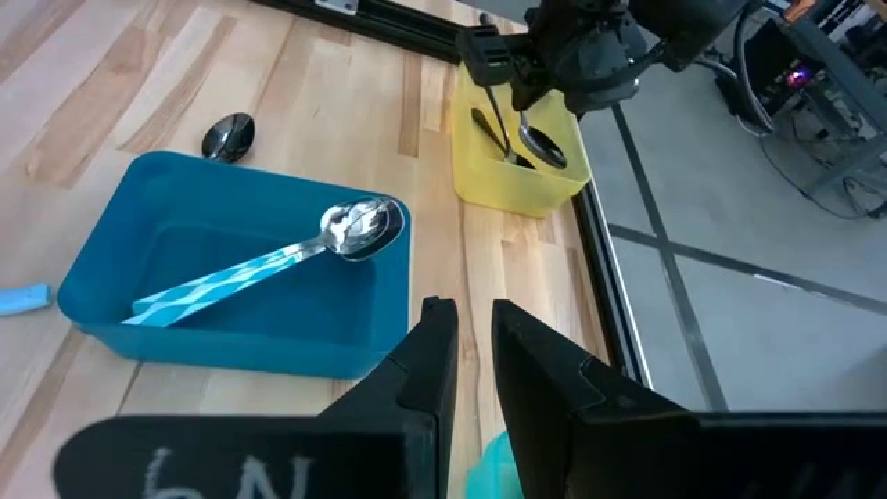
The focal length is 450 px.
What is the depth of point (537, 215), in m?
0.473
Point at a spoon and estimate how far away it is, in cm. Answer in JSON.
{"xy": [362, 223], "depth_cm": 31.6}
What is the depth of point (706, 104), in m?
2.992
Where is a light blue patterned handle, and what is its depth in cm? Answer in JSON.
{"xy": [164, 307], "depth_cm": 27.9}
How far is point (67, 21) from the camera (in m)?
0.424
